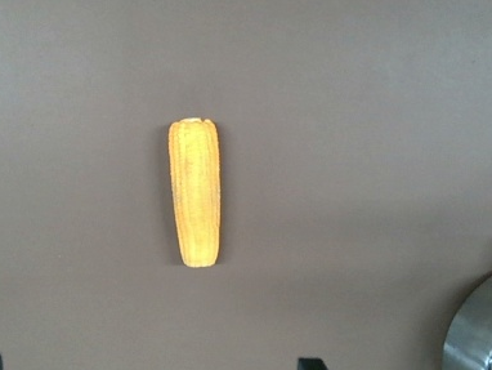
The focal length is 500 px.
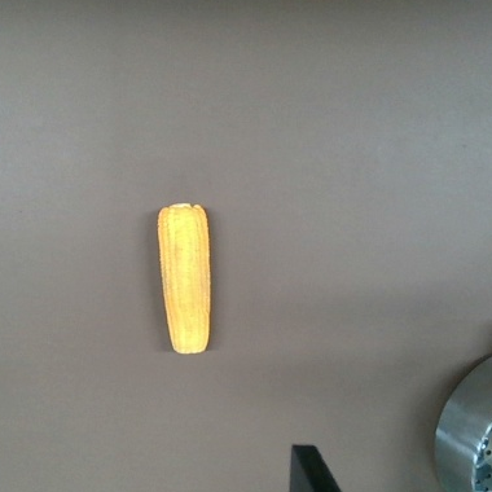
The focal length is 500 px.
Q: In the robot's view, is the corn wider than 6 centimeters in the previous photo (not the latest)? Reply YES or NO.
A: NO
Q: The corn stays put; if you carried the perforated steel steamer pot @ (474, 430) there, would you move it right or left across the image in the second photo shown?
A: left
